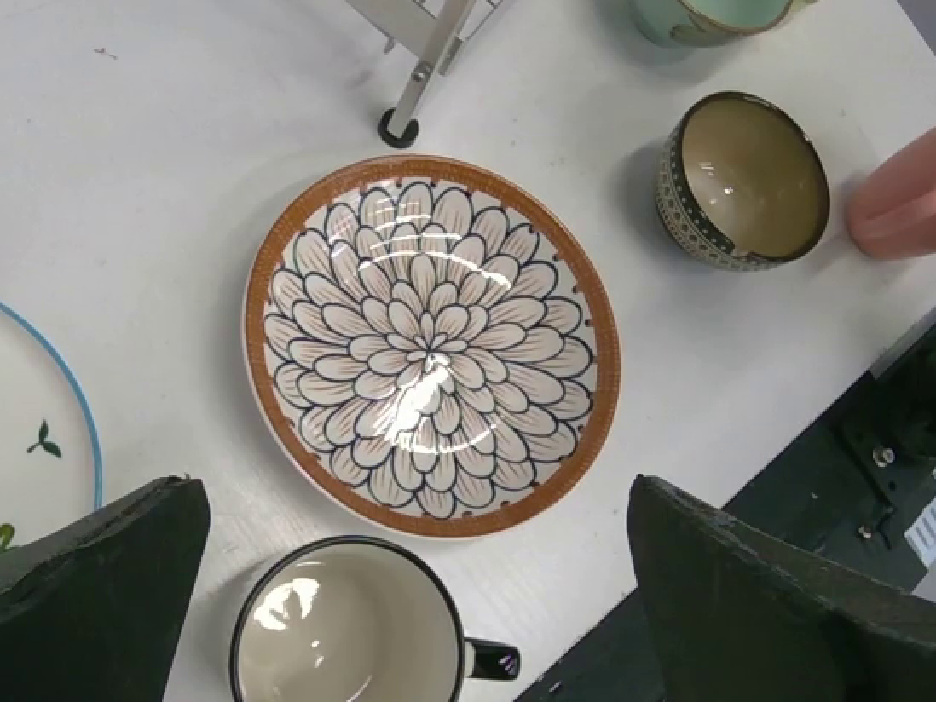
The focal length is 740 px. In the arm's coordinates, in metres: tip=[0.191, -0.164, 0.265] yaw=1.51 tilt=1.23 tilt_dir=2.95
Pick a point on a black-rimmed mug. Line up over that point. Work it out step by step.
Black-rimmed mug: at (357, 658)
Spot straight below the gripper: (286, 569)
Offset right in the picture ≈ 0.047 m
Offset up in the picture ≈ -0.032 m
Picture right, in the arm's axes = (cos(yaw), sin(yaw)) = (cos(1.51), sin(1.51)) = (0.061, 0.998)
Picture up, in the arm's axes = (-sin(yaw), cos(yaw)) = (-0.998, 0.061)
Move = offset right * picture right + offset up * picture up = 0.047 * (0.061, 0.998) + (-0.032) * (-0.998, 0.061) = (0.035, 0.045) m
Goal = tip + move = (0.191, -0.164) + (0.035, 0.045) = (0.226, -0.119) m
Distance to move = sqrt(0.035^2 + 0.045^2) = 0.057 m
Already lined up (within 0.02 m)? 0.057 >= 0.02, so no
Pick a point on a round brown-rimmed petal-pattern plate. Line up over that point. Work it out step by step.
Round brown-rimmed petal-pattern plate: at (432, 345)
Spot straight below the gripper: (286, 569)
Offset right in the picture ≈ 0.088 m
Offset up in the picture ≈ 0.136 m
Picture right, in the arm's axes = (cos(yaw), sin(yaw)) = (cos(1.51), sin(1.51)) = (0.061, 0.998)
Picture up, in the arm's axes = (-sin(yaw), cos(yaw)) = (-0.998, 0.061)
Move = offset right * picture right + offset up * picture up = 0.088 * (0.061, 0.998) + 0.136 * (-0.998, 0.061) = (-0.130, 0.096) m
Goal = tip + move = (0.191, -0.164) + (-0.130, 0.096) = (0.061, -0.068) m
Distance to move = sqrt((-0.130)^2 + 0.096^2) = 0.162 m
Already lined up (within 0.02 m)? 0.162 >= 0.02, so no
